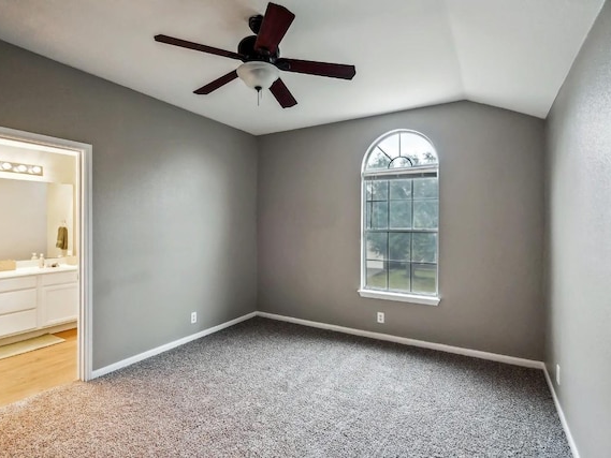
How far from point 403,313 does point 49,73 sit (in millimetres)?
4036

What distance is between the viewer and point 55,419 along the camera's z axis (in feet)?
7.62

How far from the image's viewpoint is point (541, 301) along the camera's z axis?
3.24 metres

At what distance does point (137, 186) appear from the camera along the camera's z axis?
3316 mm

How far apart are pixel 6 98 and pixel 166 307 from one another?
7.46ft

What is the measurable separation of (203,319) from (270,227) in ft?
5.01

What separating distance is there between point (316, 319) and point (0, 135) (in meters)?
3.65

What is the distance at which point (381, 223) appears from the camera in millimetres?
4116

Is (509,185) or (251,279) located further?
(251,279)

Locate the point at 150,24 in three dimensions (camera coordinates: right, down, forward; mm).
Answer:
(-1027, -1359, 2228)

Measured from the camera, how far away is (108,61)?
2.70 m

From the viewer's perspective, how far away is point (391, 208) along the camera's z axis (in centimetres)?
406

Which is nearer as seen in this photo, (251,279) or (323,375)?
(323,375)

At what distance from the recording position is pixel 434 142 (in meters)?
3.73

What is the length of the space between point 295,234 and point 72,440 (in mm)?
3112

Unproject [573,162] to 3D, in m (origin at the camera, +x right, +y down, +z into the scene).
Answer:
(1.65, -0.41, 2.14)

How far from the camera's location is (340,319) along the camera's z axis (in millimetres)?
4301

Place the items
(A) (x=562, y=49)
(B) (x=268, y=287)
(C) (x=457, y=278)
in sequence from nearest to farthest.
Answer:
(A) (x=562, y=49) → (C) (x=457, y=278) → (B) (x=268, y=287)

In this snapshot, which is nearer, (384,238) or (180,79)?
(180,79)

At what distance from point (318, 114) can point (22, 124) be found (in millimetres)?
2761

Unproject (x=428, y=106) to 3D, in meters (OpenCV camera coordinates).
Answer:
(1.34, -1.33, 3.74)

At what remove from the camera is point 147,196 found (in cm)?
341

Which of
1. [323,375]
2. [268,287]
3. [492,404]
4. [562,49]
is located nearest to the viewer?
[562,49]
